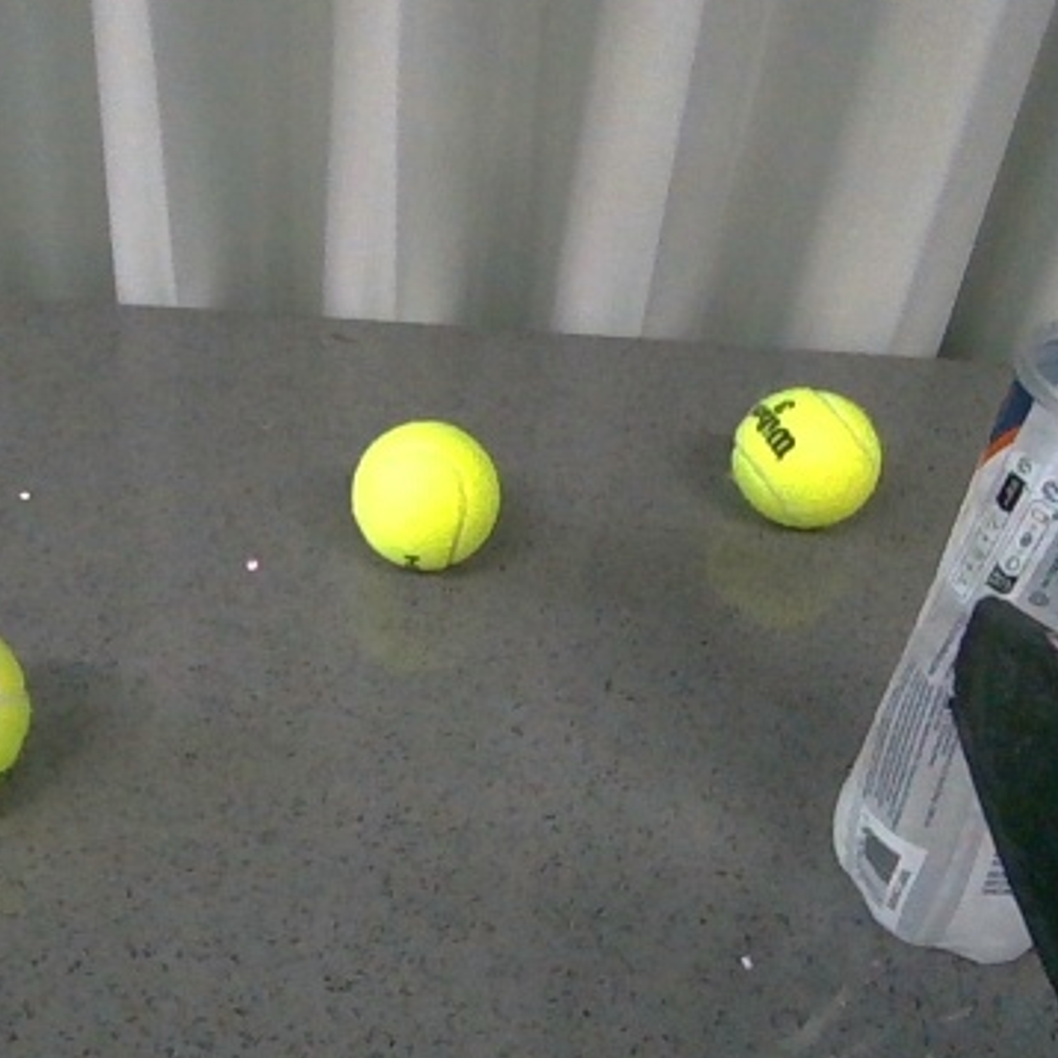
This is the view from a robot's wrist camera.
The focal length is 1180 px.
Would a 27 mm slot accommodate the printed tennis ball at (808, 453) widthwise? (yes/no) No.
